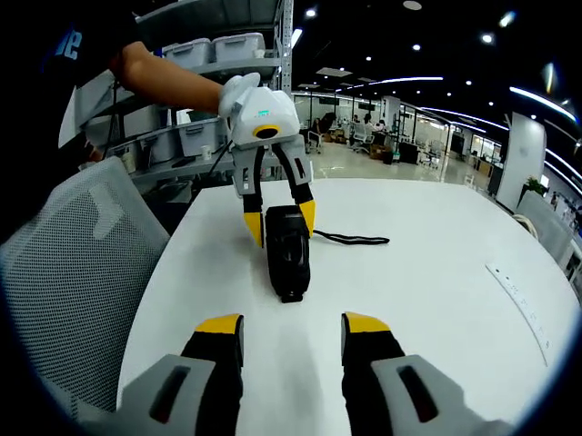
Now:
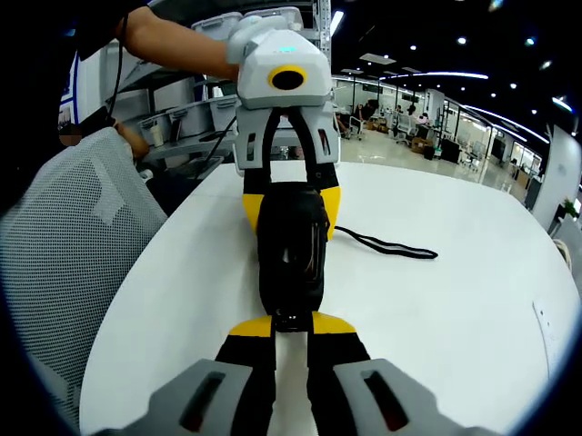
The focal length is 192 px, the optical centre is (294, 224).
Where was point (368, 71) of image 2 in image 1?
[325, 84]
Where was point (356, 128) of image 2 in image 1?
[314, 142]
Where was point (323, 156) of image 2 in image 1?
[300, 179]
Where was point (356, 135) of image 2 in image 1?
[314, 149]
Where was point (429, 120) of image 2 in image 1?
[386, 126]
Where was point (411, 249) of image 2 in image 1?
[369, 238]
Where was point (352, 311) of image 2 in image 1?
[331, 281]
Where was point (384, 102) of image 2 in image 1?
[341, 113]
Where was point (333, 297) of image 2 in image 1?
[316, 274]
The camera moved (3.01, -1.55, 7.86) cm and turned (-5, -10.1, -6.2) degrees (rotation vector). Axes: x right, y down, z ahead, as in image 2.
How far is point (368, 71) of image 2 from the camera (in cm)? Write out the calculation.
Match in image 1: (325, 84)
Lens distortion: too large to triangulate
Depth by eye ≈ 420.8 cm
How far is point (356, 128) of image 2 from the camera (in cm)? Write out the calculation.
Match in image 1: (314, 142)
Lens distortion: too large to triangulate
Depth by eye ≈ 393.9 cm
